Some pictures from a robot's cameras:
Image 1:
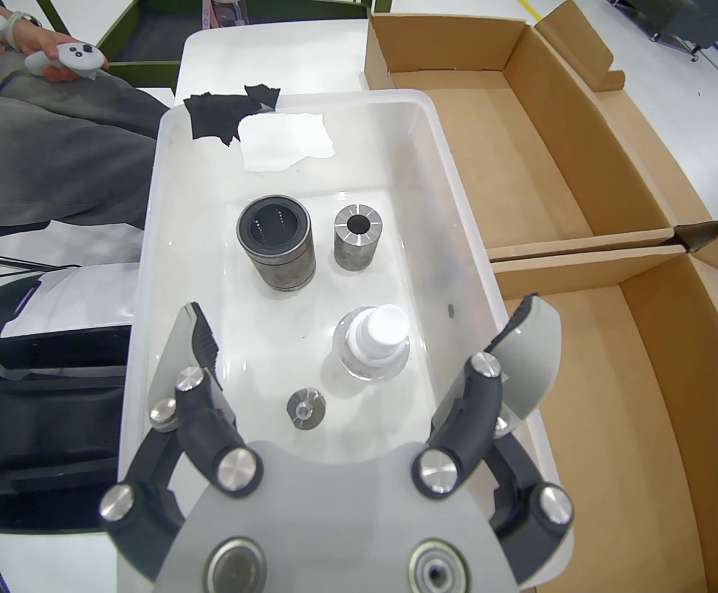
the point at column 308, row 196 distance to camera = 277 mm.
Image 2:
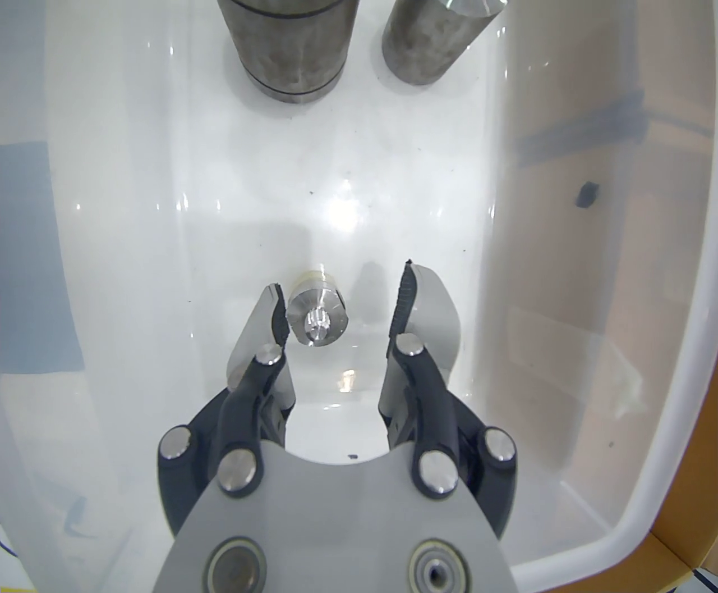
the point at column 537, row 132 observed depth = 120 mm.
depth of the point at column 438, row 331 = 97 mm.
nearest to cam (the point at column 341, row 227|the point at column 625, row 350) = The point at column 625, row 350.
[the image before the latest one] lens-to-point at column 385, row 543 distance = 47 mm.
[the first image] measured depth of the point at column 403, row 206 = 258 mm.
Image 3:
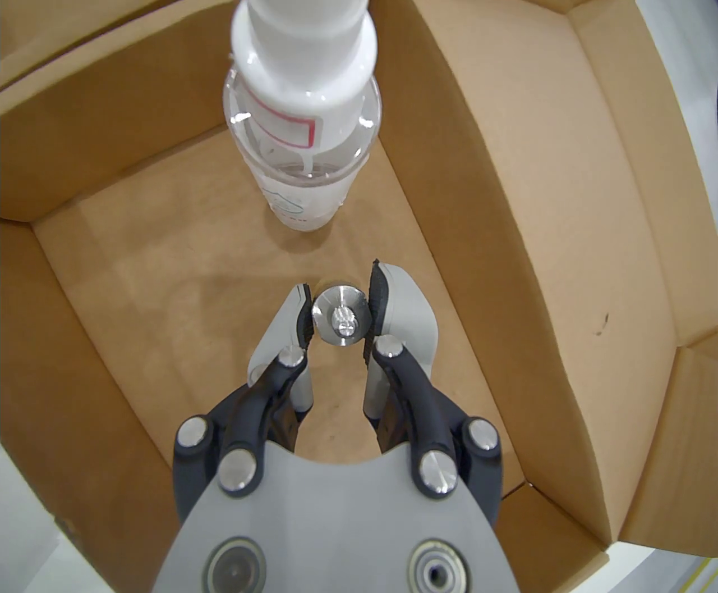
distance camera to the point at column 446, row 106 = 108 mm.
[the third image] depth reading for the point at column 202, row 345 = 154 mm.
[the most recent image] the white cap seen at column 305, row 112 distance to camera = 51 mm.
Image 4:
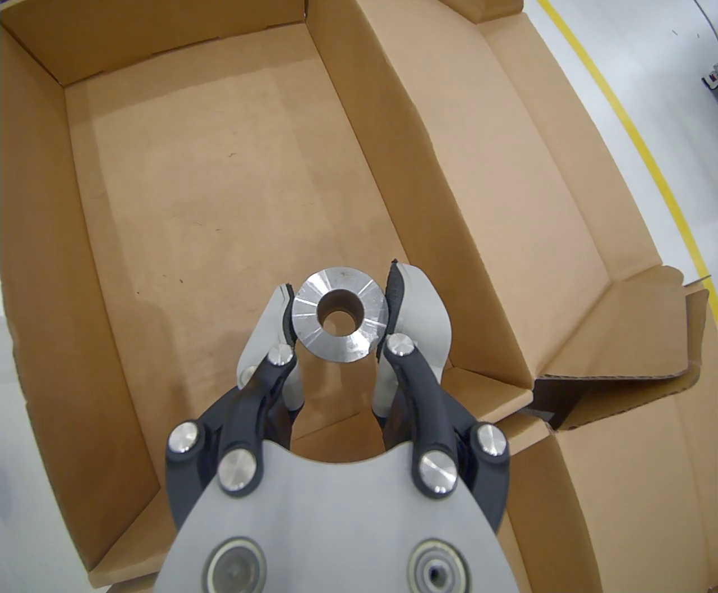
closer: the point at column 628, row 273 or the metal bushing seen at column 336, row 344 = The metal bushing seen at column 336, row 344.
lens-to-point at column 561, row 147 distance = 252 mm.
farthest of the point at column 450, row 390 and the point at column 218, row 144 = The point at column 218, row 144.
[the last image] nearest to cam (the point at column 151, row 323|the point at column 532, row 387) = The point at column 532, row 387.
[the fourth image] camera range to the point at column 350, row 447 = 140 mm.
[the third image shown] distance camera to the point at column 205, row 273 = 153 mm.
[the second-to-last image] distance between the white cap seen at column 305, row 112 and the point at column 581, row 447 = 190 mm.
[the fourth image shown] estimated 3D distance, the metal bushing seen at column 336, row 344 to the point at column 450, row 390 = 87 mm.
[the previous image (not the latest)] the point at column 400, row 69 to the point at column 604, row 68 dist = 212 mm.
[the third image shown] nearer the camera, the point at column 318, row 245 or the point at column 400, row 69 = The point at column 400, row 69.
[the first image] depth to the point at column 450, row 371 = 195 mm.
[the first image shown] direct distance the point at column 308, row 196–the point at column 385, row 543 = 274 mm.
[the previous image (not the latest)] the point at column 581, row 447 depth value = 129 mm.
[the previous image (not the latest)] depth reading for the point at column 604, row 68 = 190 mm.
